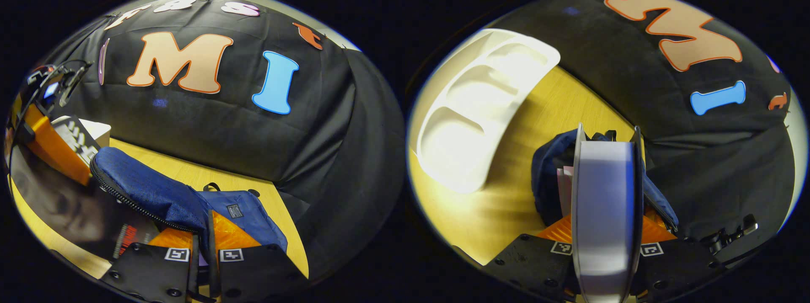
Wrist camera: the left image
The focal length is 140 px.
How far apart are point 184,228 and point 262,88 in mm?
516

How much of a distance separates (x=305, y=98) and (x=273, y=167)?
1.233 ft

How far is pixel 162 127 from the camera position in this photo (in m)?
0.54

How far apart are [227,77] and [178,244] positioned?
51.6cm

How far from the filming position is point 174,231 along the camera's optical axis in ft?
0.29

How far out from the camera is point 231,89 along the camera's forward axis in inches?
16.92

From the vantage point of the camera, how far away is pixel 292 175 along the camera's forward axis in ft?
1.77

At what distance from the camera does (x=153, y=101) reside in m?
0.49

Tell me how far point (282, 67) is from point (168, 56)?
17.21 inches

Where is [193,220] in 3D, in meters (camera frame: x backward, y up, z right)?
(-0.095, -0.063, -0.008)

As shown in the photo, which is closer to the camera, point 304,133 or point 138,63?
point 138,63

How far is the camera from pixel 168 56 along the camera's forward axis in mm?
373

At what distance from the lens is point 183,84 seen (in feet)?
1.44

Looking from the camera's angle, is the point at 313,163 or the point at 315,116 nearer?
the point at 315,116

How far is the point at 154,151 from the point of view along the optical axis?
60.2cm

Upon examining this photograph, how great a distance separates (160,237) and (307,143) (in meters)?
0.64

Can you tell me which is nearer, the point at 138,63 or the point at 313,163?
the point at 138,63

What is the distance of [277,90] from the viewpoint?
401 millimetres

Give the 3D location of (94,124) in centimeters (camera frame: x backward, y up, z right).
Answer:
(-29.3, 9.2, -31.8)

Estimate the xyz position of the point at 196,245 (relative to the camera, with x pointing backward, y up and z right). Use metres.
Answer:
(-0.072, -0.074, -0.005)

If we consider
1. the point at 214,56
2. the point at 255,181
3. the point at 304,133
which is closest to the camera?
the point at 214,56

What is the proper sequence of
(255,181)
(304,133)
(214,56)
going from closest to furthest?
(214,56), (304,133), (255,181)

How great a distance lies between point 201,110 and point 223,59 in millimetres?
241
